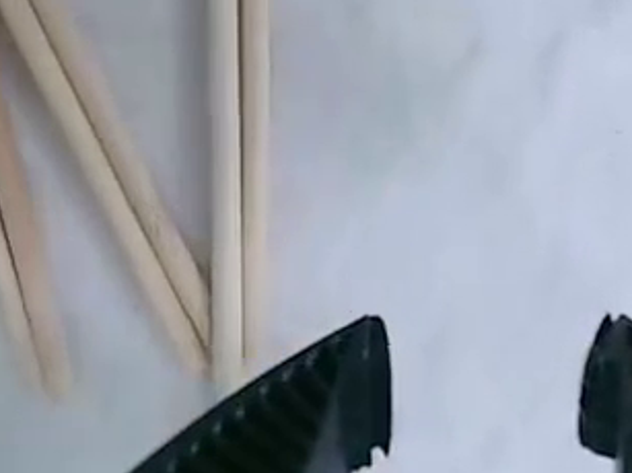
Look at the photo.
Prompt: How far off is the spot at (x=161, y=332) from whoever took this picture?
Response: About 18.9 centimeters from the camera.

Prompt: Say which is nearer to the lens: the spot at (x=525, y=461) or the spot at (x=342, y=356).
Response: The spot at (x=342, y=356), I think.

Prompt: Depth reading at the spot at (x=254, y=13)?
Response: 18.7 centimeters.

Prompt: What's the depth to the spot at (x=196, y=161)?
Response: It's roughly 18.9 centimeters from the lens.

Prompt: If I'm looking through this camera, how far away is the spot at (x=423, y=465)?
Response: About 19.1 centimeters.

